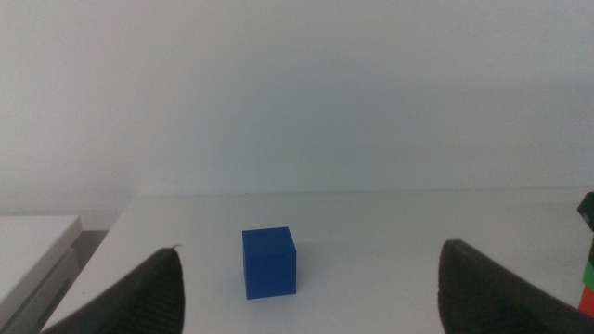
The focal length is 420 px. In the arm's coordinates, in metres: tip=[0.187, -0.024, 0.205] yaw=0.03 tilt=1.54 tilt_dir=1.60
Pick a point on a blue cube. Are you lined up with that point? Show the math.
Blue cube: at (270, 263)
Spot straight below the gripper: below the picture
Error right in the picture ≈ -0.024 m
Error up in the picture ≈ 0.244 m
Picture right, in the arm's axes = (cos(yaw), sin(yaw)) = (cos(0.03), sin(0.03)) = (1.000, 0.030)
Picture up, in the arm's axes = (-sin(yaw), cos(yaw)) = (-0.030, 1.000)
Move = error right × picture right + error up × picture up = -0.024 × (1.000, 0.030) + 0.244 × (-0.030, 1.000) = (-0.031, 0.243) m
Target = tip + move = (0.187, -0.024) + (-0.031, 0.243) = (0.156, 0.219) m
Length of the move = √((-0.031)² + 0.243²) = 0.245 m
Lined up (within 0.02 m)? 0.245 ≥ 0.02, so no
